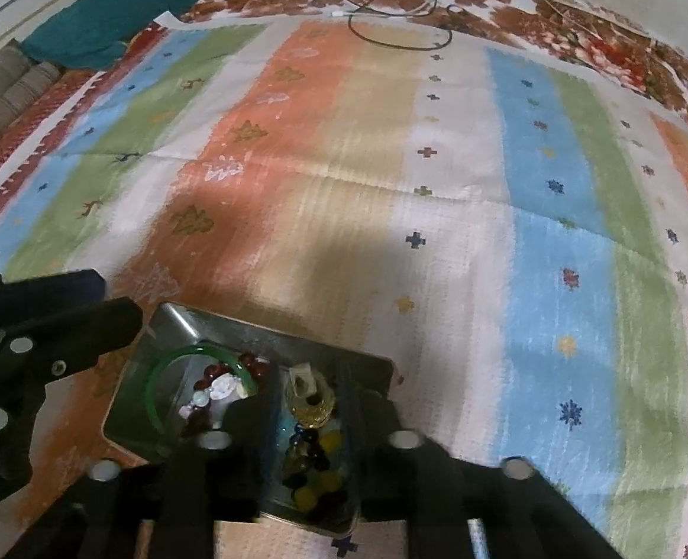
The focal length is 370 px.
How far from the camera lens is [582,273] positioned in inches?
10.63

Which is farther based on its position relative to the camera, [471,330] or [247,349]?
[471,330]

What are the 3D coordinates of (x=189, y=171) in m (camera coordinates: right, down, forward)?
(-0.153, -0.109, 0.329)

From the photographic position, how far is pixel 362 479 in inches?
2.74

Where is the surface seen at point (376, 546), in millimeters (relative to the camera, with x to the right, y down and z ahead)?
(23, 158, 174)

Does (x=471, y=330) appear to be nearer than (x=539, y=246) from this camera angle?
Yes

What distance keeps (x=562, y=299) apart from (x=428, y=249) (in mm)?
122

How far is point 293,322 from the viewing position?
255mm

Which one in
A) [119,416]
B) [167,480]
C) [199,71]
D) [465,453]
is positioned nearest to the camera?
[167,480]

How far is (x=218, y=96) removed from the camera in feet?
1.32

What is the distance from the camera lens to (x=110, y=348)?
3.87 inches

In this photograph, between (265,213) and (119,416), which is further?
(265,213)

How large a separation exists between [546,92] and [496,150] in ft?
0.70

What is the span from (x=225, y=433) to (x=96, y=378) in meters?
0.21

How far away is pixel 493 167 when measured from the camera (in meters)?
0.33

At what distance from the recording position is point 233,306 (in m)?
0.26

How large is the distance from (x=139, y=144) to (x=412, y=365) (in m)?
0.38

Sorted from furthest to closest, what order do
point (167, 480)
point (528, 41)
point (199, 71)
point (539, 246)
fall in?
1. point (528, 41)
2. point (199, 71)
3. point (539, 246)
4. point (167, 480)

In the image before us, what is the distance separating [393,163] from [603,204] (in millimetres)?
237

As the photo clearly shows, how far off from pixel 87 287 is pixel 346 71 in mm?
430

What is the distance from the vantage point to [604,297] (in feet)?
0.85

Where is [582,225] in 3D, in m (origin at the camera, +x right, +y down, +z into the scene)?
(0.233, -0.053, 0.296)

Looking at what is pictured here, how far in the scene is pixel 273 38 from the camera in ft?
1.60
